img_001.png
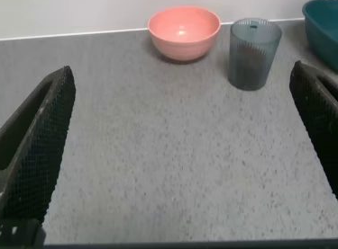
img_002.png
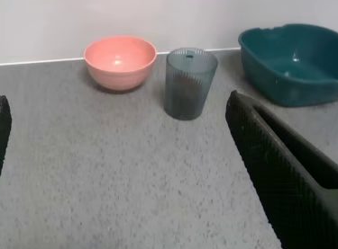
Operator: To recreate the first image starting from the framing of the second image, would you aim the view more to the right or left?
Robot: left
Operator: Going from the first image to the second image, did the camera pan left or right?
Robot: right
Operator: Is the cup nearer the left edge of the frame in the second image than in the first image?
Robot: yes
